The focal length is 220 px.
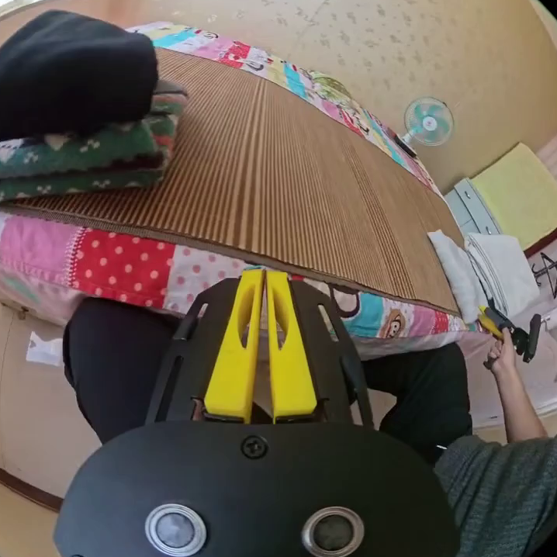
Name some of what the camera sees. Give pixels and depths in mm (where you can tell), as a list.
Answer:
- green patterned knit (67,164)
- soft black garment (59,74)
- ribbed bamboo mat (292,175): 409 mm

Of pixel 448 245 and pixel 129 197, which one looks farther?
pixel 448 245

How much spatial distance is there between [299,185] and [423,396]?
0.558m

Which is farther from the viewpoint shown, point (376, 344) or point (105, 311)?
point (376, 344)

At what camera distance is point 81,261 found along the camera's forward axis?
18.0cm

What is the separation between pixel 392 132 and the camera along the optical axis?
142.7 centimetres

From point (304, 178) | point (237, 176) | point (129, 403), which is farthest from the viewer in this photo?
point (304, 178)

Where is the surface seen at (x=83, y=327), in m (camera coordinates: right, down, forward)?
(-0.216, 0.056, 0.180)

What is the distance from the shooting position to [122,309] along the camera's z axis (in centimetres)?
20.5

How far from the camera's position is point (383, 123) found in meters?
1.407

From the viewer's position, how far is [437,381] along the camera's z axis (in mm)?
422

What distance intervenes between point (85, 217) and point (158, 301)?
0.139 metres

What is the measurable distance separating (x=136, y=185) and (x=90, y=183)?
2.39 inches

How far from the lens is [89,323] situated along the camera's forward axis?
0.601ft

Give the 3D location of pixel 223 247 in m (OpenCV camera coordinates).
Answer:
(-0.067, -0.037, 0.261)

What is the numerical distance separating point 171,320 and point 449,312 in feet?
2.342

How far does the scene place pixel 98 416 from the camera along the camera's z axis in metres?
0.148

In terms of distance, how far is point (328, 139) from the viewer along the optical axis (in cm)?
63.2
